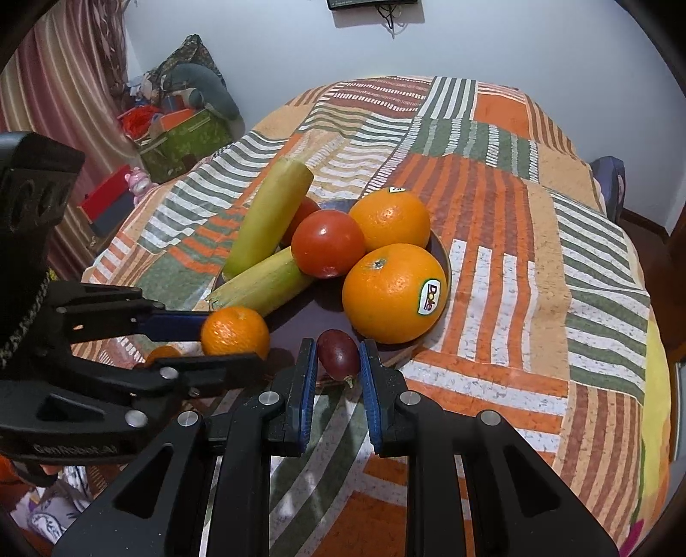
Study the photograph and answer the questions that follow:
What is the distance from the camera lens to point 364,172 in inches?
12.26

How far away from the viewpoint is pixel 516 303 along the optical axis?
0.525 feet

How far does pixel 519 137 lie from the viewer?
0.298 metres

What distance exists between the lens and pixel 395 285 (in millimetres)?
133

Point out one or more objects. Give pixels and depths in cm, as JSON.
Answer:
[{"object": "grape", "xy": [338, 354], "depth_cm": 11.6}]

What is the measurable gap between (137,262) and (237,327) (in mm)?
313

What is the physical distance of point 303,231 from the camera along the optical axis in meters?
0.165

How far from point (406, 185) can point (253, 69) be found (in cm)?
143.6

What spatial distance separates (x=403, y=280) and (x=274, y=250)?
0.113m

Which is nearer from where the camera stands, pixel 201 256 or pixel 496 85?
pixel 201 256

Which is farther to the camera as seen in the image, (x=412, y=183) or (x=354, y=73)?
(x=354, y=73)

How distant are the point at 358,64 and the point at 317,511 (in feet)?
4.715

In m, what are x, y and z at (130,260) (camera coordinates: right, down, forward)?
(-0.308, -0.036, 0.312)

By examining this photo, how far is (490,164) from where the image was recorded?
29.1cm

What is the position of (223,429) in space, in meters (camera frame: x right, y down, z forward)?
(-0.034, 0.044, 0.066)

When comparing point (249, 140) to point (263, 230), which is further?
point (249, 140)

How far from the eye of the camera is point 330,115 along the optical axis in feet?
1.333

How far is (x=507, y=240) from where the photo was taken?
199mm
